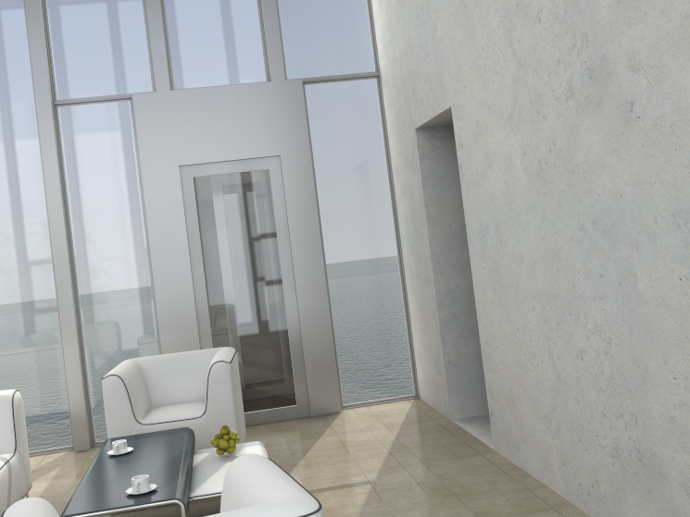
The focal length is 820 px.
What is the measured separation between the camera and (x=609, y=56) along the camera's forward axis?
3.04 metres

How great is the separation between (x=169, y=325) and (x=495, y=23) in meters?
3.57

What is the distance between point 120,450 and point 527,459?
216 centimetres

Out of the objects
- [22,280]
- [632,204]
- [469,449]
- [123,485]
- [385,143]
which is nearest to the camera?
[632,204]

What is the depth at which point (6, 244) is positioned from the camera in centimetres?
632

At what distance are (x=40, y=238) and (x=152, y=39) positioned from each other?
179 centimetres

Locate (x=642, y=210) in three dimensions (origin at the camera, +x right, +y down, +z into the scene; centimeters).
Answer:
(107, -17, 296)

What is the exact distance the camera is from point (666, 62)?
2684mm

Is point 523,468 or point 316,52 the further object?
point 316,52

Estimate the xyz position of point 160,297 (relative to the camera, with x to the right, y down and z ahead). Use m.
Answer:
(-1.44, 0.30, 6.40)

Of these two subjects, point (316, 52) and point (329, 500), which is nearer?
point (329, 500)

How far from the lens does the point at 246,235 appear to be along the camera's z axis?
21.4ft

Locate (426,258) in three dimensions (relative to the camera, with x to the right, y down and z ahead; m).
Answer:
(0.60, 0.00, 6.03)

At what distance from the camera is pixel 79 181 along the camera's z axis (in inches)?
252

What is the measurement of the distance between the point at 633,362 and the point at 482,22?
6.62 ft

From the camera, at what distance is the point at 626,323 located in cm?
319

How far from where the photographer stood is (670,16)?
103 inches

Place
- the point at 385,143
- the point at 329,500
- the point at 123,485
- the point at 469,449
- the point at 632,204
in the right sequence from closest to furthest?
the point at 632,204 → the point at 123,485 → the point at 329,500 → the point at 469,449 → the point at 385,143

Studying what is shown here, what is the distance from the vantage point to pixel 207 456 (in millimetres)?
4539

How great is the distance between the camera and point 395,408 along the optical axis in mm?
6539

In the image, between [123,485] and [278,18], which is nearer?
[123,485]

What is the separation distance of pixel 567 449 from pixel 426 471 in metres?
1.06

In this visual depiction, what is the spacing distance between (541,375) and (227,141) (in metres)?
3.38
